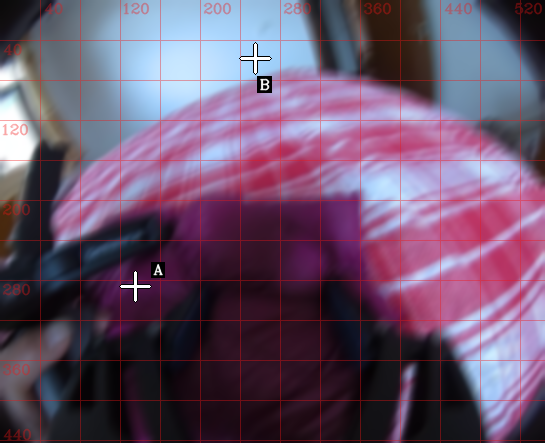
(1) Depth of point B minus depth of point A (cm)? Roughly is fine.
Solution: Roughly 128 cm
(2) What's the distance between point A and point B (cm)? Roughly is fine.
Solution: Roughly 203 cm
